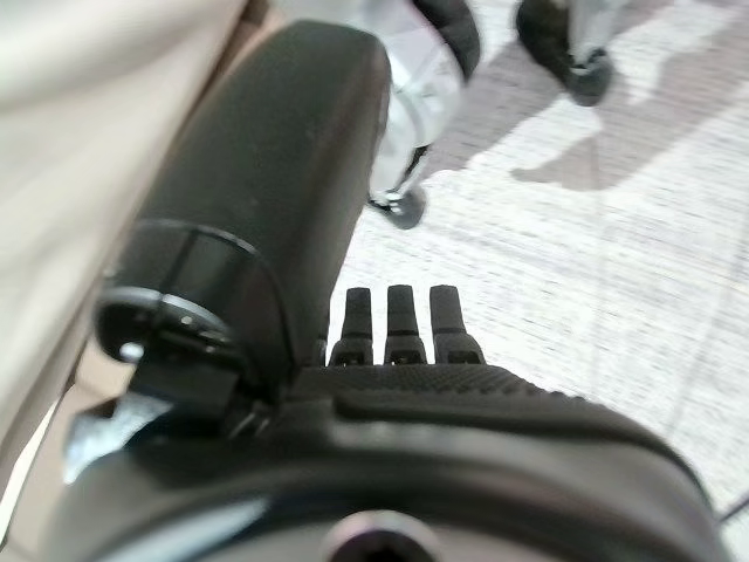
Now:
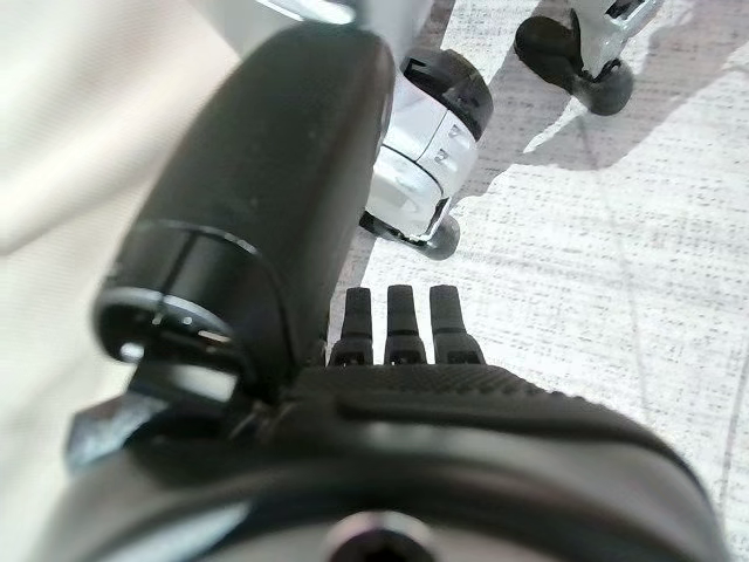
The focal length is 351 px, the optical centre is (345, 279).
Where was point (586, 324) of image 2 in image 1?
[530, 306]
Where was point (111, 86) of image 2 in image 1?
out of view
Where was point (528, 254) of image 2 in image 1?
[489, 233]
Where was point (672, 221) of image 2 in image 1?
[629, 217]
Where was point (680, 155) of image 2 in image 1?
[647, 153]
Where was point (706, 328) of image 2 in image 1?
[641, 322]
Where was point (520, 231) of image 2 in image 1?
[485, 209]
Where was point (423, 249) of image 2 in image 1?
[389, 214]
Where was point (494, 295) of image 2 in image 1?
[451, 269]
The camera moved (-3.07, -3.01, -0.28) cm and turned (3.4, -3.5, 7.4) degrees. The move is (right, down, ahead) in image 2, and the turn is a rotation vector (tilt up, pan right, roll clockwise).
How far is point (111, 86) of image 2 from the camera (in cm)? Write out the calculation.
Same point in image 1: out of view, so can't triangulate
Depth by eye ≈ 33.7 cm
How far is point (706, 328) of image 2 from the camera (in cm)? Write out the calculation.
Same point in image 1: (641, 322)
Lens distortion: small
Corrected for the turn = (641, 322) rotated by (-3.4, 3.5, -7.4) degrees = (686, 304)
Parallax in y = 304 - 328 = -24 px
Pixels from centre = 304 - 279 = 25 px
Depth = (focal length × move down - pixels from centre × move ahead) / parallax = (351 × (-3.01) - 25 × (-0.28)) / (-24) = (-1056.51 - (-7)) / (-24) = -1049.51 / (-24) = 43.7 cm
